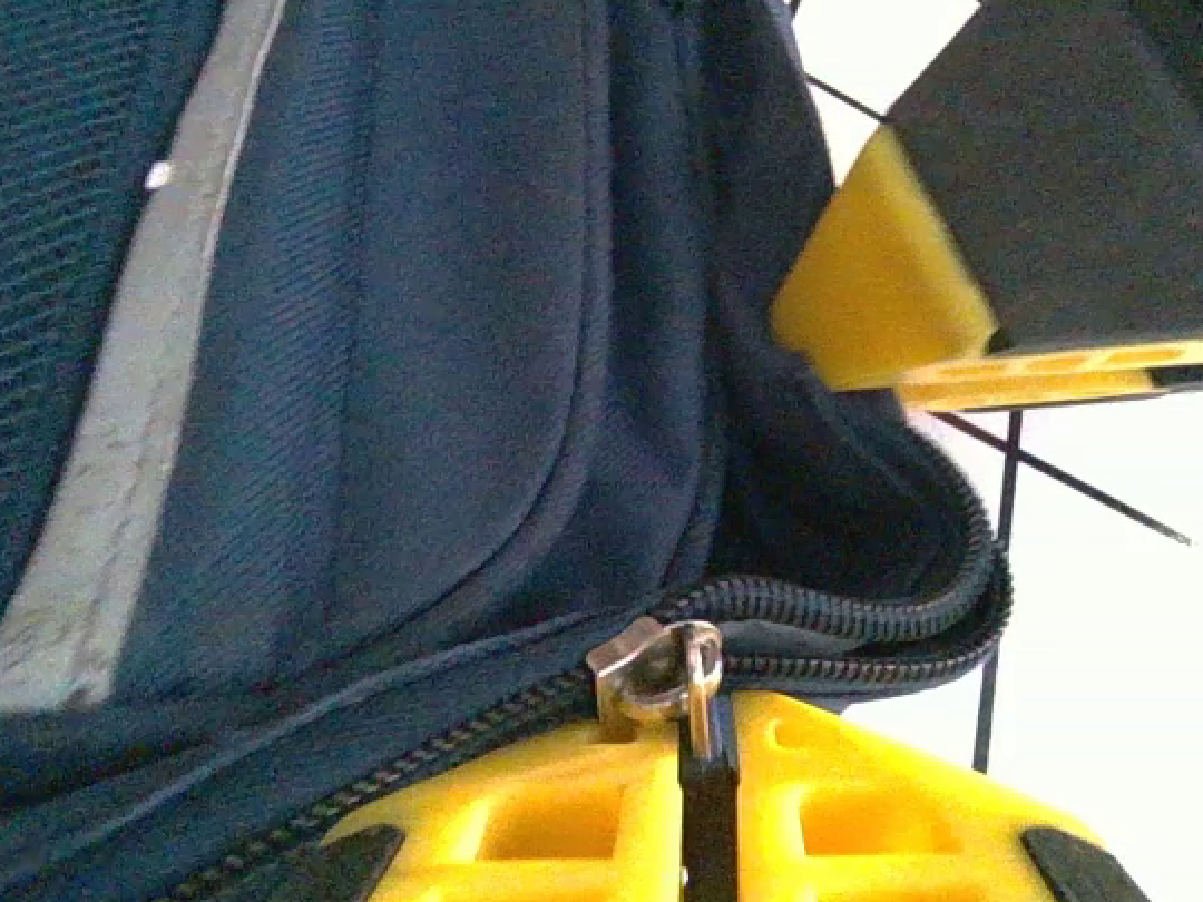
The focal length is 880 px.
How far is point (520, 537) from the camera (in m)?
0.099
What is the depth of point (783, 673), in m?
0.090
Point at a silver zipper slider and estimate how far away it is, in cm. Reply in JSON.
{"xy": [660, 671], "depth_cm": 8.1}
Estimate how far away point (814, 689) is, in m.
0.095
